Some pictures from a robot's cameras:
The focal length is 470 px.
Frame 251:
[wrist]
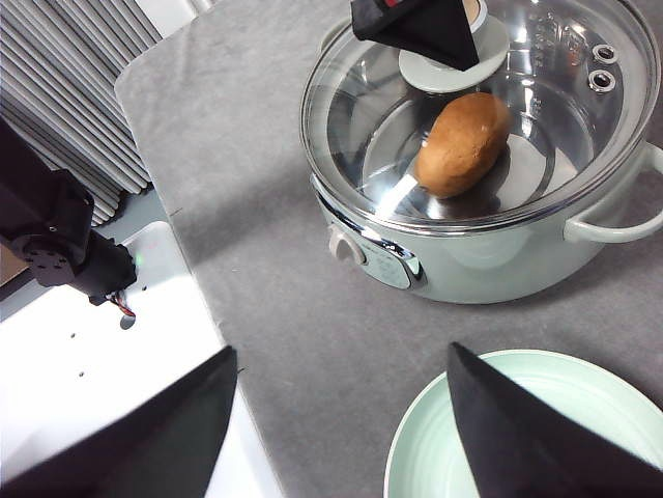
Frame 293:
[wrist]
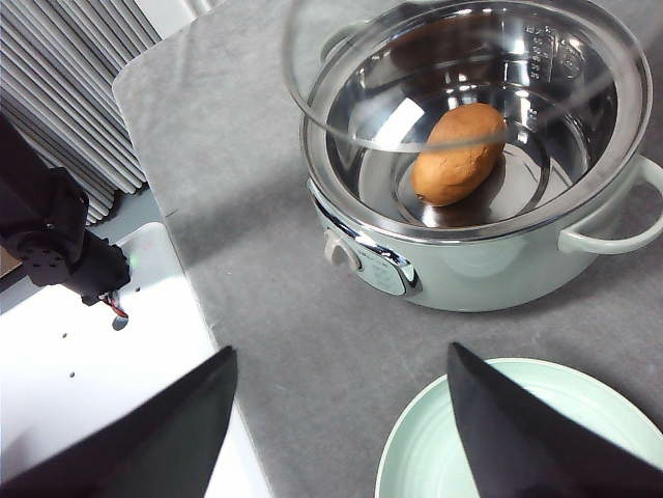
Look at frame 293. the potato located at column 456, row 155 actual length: 89 millimeters
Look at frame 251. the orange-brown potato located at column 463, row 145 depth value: 352 millimeters
